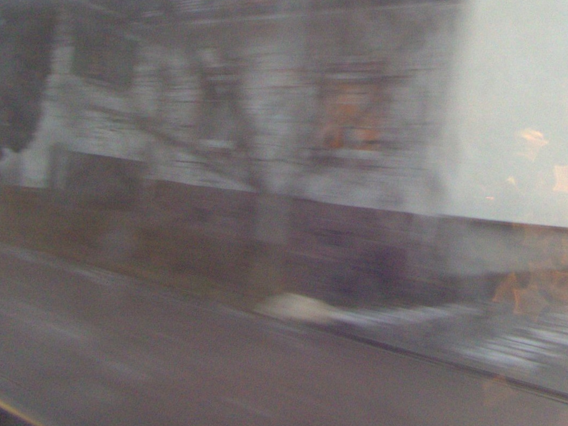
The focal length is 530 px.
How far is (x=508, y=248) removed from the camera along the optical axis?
10.3 m

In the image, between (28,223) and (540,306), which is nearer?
(540,306)

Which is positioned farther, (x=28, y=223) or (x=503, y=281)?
(x=503, y=281)

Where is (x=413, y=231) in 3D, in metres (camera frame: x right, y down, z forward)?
(2.20, 0.31, 8.81)

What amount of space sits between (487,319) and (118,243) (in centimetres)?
502

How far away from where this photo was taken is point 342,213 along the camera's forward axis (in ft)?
32.0

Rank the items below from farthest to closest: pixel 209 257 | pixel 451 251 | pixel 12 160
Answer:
pixel 12 160 → pixel 451 251 → pixel 209 257

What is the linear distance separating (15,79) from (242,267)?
11.2 metres

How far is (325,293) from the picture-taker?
6.80 m

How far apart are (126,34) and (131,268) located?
280 centimetres

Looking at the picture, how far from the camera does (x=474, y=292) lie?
8801 mm

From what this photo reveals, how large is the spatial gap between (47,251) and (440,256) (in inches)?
234

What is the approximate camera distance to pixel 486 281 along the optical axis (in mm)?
9391

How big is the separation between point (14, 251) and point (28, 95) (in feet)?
25.0

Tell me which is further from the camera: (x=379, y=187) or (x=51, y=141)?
(x=51, y=141)

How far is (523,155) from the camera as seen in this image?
1048cm

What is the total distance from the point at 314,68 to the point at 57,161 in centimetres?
1187

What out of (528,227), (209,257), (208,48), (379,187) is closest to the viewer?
(208,48)

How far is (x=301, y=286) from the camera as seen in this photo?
21.5 ft

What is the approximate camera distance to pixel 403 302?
7.29m

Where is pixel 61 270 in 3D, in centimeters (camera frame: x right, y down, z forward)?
(-292, 73, 767)

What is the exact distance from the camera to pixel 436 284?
8357 millimetres

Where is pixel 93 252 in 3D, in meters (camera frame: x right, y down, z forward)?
(-2.56, 0.53, 7.79)
